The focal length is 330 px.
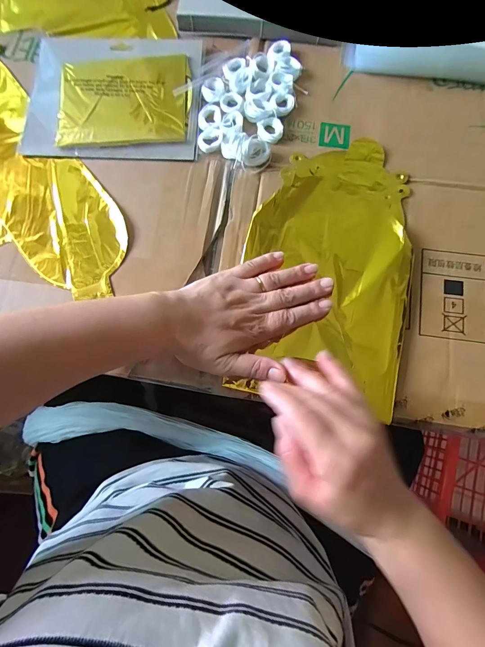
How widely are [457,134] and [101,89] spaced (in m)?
0.41

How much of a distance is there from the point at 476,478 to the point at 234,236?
27.17 inches

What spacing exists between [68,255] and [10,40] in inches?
13.05

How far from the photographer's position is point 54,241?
0.35m

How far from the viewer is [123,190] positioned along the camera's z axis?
0.36 meters

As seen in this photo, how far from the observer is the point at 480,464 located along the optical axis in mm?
652

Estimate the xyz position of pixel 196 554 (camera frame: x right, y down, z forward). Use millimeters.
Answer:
(-38, 190, 268)

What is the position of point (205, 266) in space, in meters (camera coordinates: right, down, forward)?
(-0.039, -0.060, 0.340)

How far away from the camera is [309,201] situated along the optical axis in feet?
1.13

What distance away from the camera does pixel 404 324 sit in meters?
0.32

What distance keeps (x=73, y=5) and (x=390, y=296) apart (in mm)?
552

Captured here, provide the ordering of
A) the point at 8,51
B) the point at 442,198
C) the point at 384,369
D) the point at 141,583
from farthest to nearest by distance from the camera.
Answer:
the point at 8,51, the point at 442,198, the point at 384,369, the point at 141,583

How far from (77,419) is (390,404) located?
1.363 ft

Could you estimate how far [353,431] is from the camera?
0.738 ft

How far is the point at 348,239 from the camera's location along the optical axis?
0.33 meters

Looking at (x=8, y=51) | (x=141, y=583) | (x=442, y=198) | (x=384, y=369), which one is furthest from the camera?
(x=8, y=51)

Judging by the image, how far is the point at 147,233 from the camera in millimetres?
344

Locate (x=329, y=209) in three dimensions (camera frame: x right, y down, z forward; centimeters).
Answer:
(9.1, -11.9, 34.1)

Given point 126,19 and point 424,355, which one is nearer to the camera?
point 424,355

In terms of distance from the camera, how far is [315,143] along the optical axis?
0.37 m

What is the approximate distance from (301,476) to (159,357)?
0.17 meters

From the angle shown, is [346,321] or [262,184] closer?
[346,321]

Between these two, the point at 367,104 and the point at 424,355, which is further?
the point at 367,104
